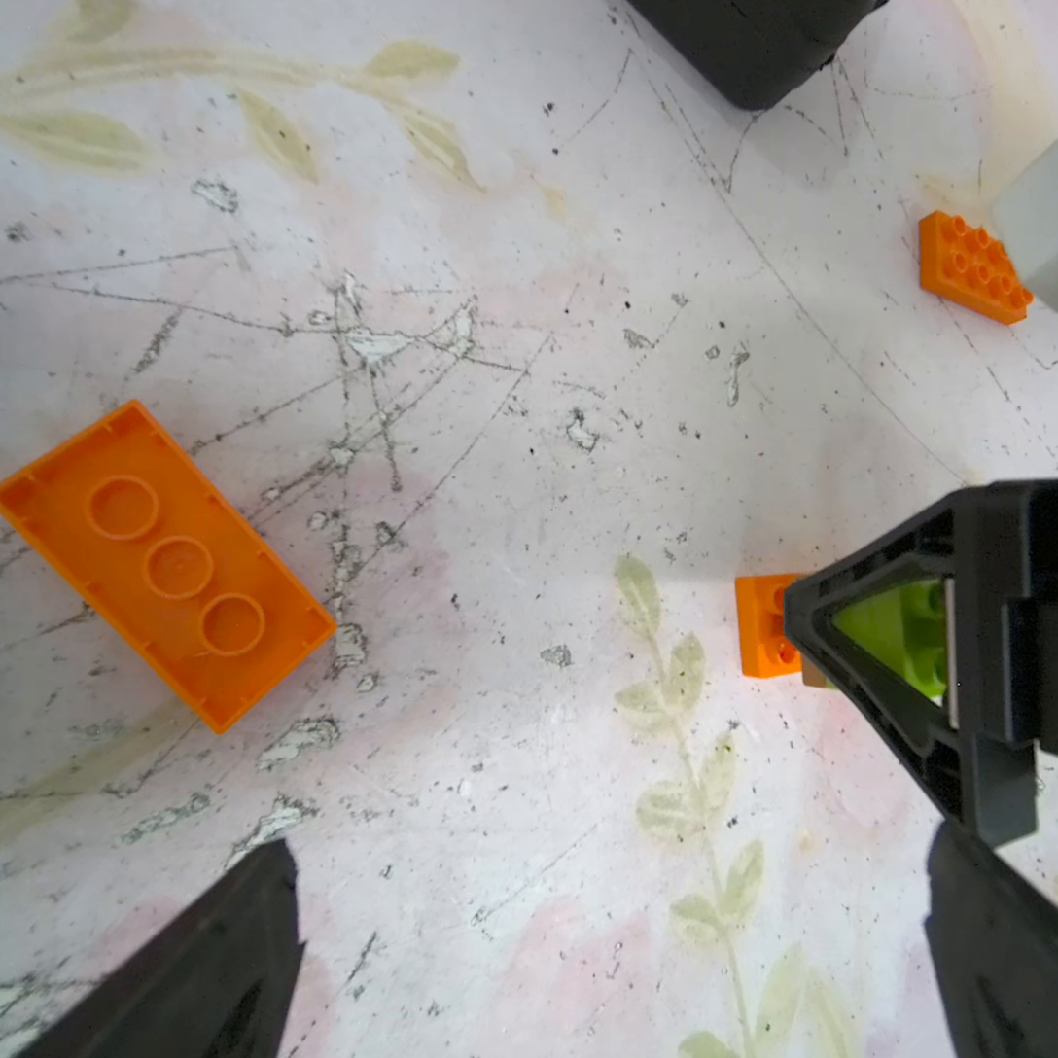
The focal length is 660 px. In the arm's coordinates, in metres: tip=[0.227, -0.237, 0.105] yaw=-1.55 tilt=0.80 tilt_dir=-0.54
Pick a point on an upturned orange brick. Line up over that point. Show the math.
Upturned orange brick: pixel (160, 565)
Where the gripper would land: (452, 769)
Offset right in the image ≈ -0.068 m
Offset up in the image ≈ 0.047 m
Image right, in the arm's axes = (cos(yaw), sin(yaw)) = (cos(-1.55), sin(-1.55)) = (0.021, -1.000)
Image up, in the arm's axes = (-sin(yaw), cos(yaw)) = (1.000, 0.021)
Move = offset right × image right + offset up × image up = -0.068 × (0.021, -1.000) + 0.047 × (1.000, 0.021) = (0.046, 0.069) m
Goal = tip + move = (0.227, -0.237) + (0.046, 0.069) = (0.273, -0.168) m
Length of the move = √(0.046² + 0.069²) = 0.083 m
Lined up already (within 0.02 m)? 0.083 ≥ 0.02, so no
